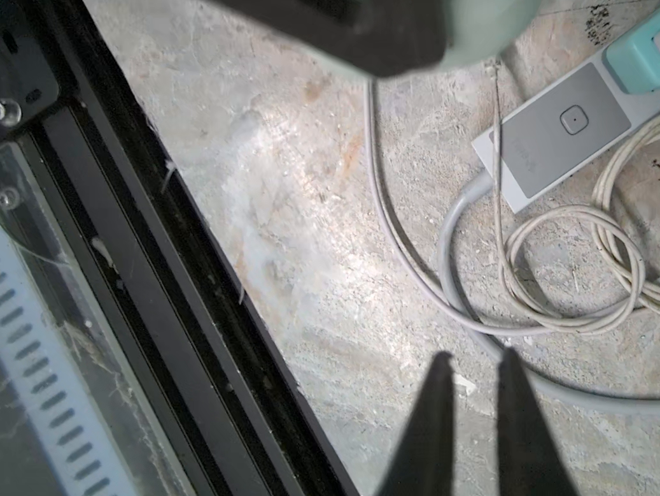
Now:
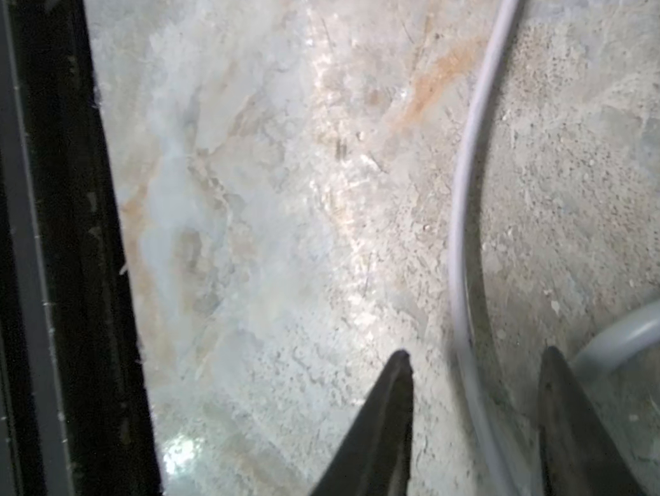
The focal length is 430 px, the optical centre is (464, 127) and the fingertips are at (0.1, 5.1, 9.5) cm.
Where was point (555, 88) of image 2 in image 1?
[399, 135]
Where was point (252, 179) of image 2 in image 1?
[289, 227]
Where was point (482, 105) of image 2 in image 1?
[371, 153]
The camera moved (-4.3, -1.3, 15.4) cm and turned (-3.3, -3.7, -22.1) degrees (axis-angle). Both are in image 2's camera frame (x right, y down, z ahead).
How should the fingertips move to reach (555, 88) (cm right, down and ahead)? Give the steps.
Same point in image 1: (399, 135)
Lens distortion: small
Without the rotation = (399, 135) rotated by (3.3, 3.7, 22.1) degrees = (433, 91)
Shift in x = 433 - 555 = -122 px
Pixels from centre = 433 - 464 = -31 px
Depth = (focal length × move right - pixels from centre × move ahead) / shift = (430 × (-4.3) - (-31) × 15.4) / (-122) = (-1849 - (-477.4)) / (-122) = -1371.6 / (-122) = 11.2 cm
Right of the camera = (x - centre x) × depth / focal length = (555 - 464) × 11.2 / 430 = 2.4 cm
Down from the camera = (y - centre y) × depth / focal length = (88 - 127) × 11.2 / 430 = -1.0 cm
Offset = (right, down, depth) - fingertips = (2.4, -1.0, 11.2) - (0.1, 5.1, 9.5) = (2.3, -6.1, 1.7) cm
Between the fingers? no
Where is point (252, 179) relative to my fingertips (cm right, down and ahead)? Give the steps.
Same point in image 1: (289, 227)
Lens distortion: small
Without the rotation = (289, 227) rotated by (3.3, 3.7, 22.1) degrees = (302, 134)
Shift in x = 302 - 252 = 50 px
Pixels from centre = 302 - 464 = -162 px
Depth = (focal length × move right - pixels from centre × move ahead) / shift = (430 × (-4.3) - (-162) × 15.4) / 50 = (-1849 - (-2494.8)) / 50 = 645.8 / 50 = 12.9 cm
Right of the camera = (x - centre x) × depth / focal length = (252 - 464) × 12.9 / 430 = -6.4 cm
Down from the camera = (y - centre y) × depth / focal length = (179 - 127) × 12.9 / 430 = 1.6 cm
Offset = (right, down, depth) - fingertips = (-6.4, 1.6, 12.9) - (0.1, 5.1, 9.5) = (-6.5, -3.5, 3.4) cm
Between the fingers? no
